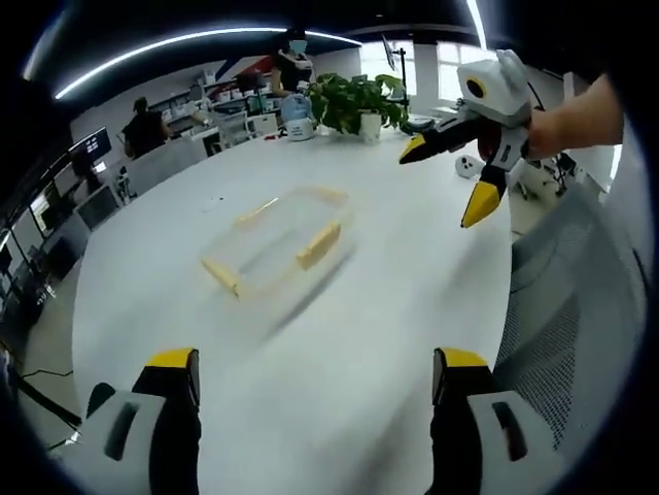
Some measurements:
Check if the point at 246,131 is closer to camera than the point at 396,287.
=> no
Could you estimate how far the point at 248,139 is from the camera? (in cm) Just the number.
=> 261.5
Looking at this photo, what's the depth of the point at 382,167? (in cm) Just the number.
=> 52.6
